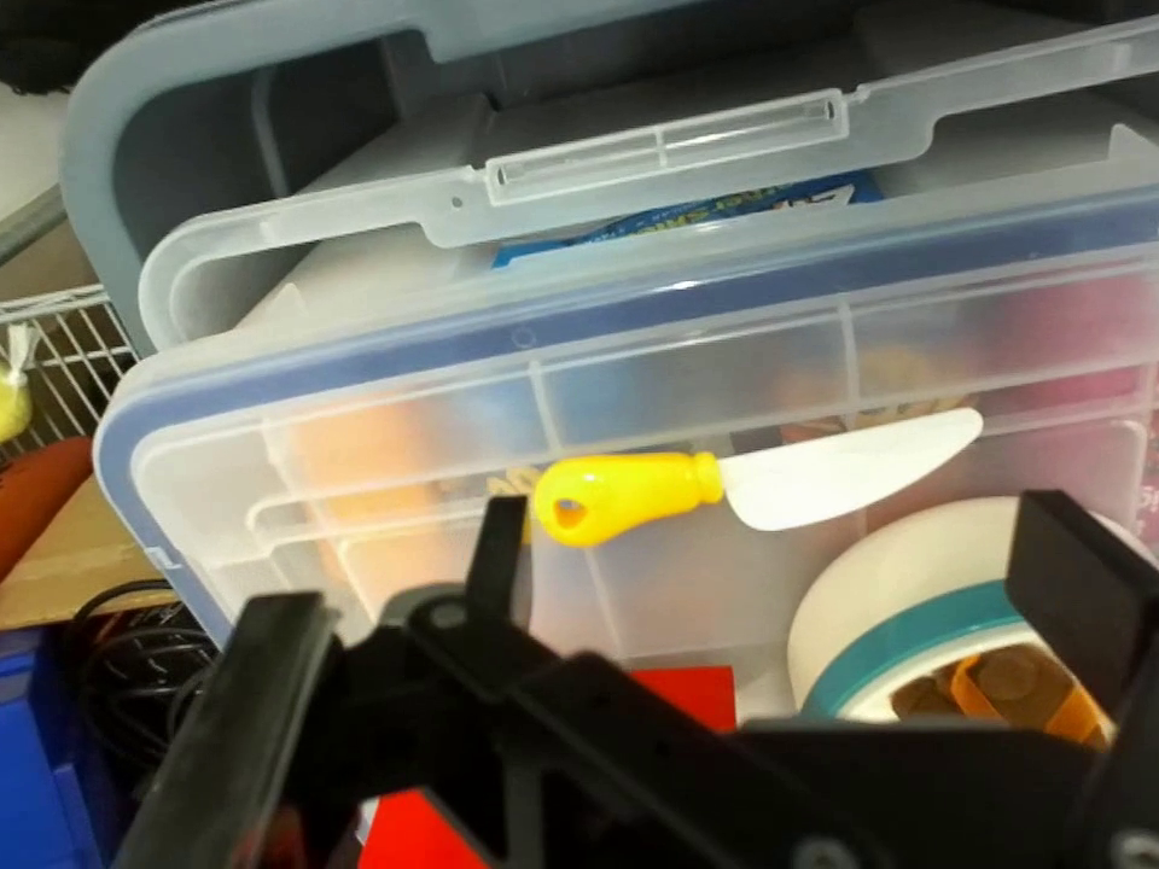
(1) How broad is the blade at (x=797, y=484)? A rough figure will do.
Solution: Probably around 2 centimeters.
